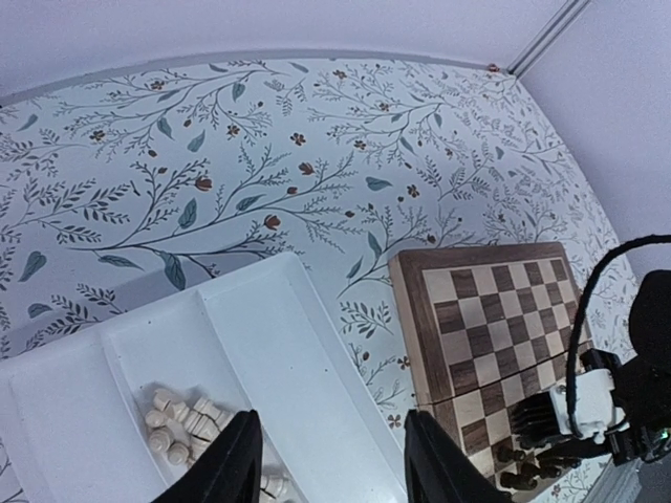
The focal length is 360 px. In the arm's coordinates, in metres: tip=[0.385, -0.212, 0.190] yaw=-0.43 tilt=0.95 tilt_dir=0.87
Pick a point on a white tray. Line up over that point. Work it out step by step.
White tray: at (247, 337)
Going straight down, the gripper lands at: (249, 413)
Error right in the picture ≈ -0.004 m
Error up in the picture ≈ 0.060 m
Picture right, in the arm's axes = (cos(yaw), sin(yaw)) = (cos(-0.43), sin(-0.43)) = (0.909, -0.417)
Picture up, in the arm's axes = (-sin(yaw), cos(yaw)) = (0.417, 0.909)
Move = error right × picture right + error up × picture up = -0.004 × (0.909, -0.417) + 0.060 × (0.417, 0.909) = (0.021, 0.056) m
Goal = tip + move = (0.385, -0.212) + (0.021, 0.056) = (0.406, -0.156) m
Length of the move = √(0.021² + 0.056²) = 0.060 m
Lined up before moving (within 0.02 m)? 0.060 ≥ 0.02, so no
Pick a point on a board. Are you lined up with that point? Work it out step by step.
Board: at (488, 311)
Going straight down, the gripper lands at: (249, 413)
Error right in the picture ≈ 0.226 m
Error up in the picture ≈ 0.095 m
Picture right, in the arm's axes = (cos(yaw), sin(yaw)) = (cos(-0.43), sin(-0.43)) = (0.909, -0.417)
Picture up, in the arm's axes = (-sin(yaw), cos(yaw)) = (0.417, 0.909)
Move = error right × picture right + error up × picture up = 0.226 × (0.909, -0.417) + 0.095 × (0.417, 0.909) = (0.245, -0.008) m
Goal = tip + move = (0.385, -0.212) + (0.245, -0.008) = (0.630, -0.220) m
Length of the move = √(0.245² + (-0.008)²) = 0.245 m
Lined up (within 0.02 m)? 0.245 ≥ 0.02, so no
